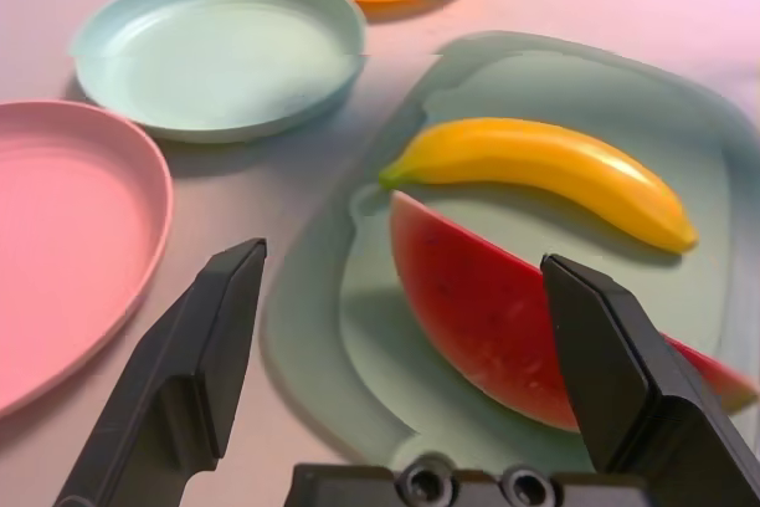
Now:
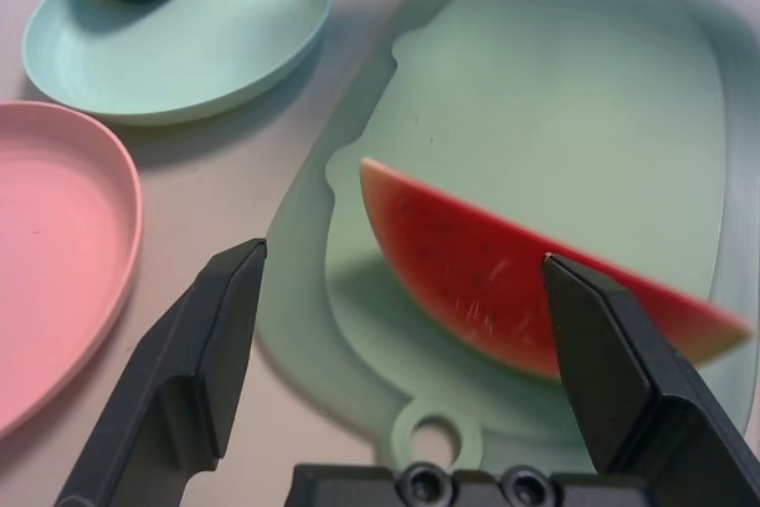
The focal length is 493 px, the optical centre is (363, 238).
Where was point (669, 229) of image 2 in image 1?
[673, 301]
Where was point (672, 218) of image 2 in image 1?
[676, 290]
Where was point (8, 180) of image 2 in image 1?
[42, 174]
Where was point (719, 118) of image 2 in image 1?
[724, 204]
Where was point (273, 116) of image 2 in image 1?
[305, 148]
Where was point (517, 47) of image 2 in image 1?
[539, 116]
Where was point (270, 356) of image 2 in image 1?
[275, 374]
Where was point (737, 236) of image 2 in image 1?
[736, 316]
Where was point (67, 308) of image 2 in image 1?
[82, 303]
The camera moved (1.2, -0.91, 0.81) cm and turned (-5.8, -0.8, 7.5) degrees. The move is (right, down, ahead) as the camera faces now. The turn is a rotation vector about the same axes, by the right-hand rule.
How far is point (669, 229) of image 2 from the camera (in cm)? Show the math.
Match in image 1: (673, 301)
Lens distortion: small
With the camera's turn undone = (673, 301) rotated by (5.8, 0.8, -7.5) degrees = (684, 210)
Shift in y = 210 - 229 = -19 px
Pixels from centre = 210 - 238 = -28 px
Depth = (focal length * move down - pixels from centre * move ahead) / shift = (493 * (-0.91) - (-28) * 0.81) / (-19) = (-448.63 - (-22.68)) / (-19) = -425.95 / (-19) = 22.4 cm
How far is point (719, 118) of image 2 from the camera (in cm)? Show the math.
Match in image 1: (724, 204)
Lens distortion: small
With the camera's turn undone = (724, 204) rotated by (5.8, 0.8, -7.5) degrees = (730, 104)
Shift in y = 104 - 118 = -14 px
Pixels from centre = 104 - 238 = -134 px
Depth = (focal length * move down - pixels from centre * move ahead) / shift = (493 * (-0.91) - (-134) * 0.81) / (-14) = (-448.63 - (-108.54)) / (-14) = -340.09 / (-14) = 24.3 cm
